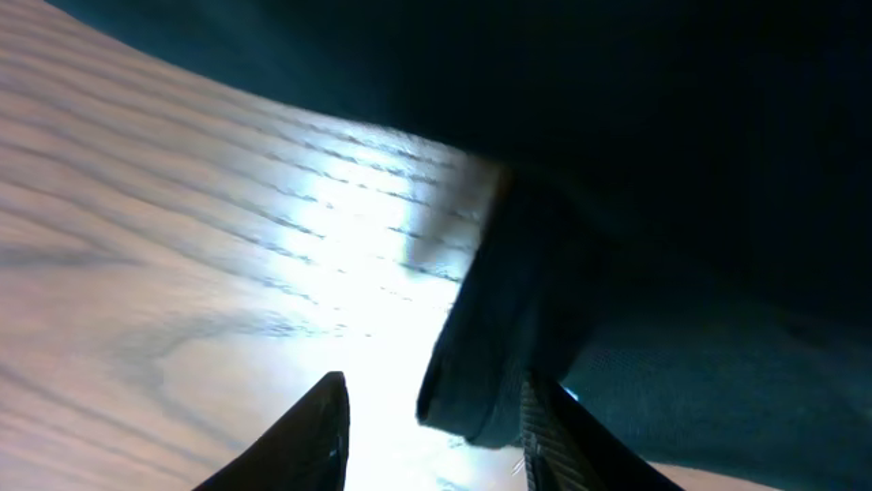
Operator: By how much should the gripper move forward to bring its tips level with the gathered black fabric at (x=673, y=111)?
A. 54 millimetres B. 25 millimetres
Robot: B
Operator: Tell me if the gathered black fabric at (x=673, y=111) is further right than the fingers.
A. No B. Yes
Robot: B
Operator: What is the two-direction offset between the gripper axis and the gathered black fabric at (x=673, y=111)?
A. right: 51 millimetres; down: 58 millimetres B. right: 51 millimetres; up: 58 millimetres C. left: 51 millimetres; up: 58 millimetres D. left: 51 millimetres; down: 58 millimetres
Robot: B
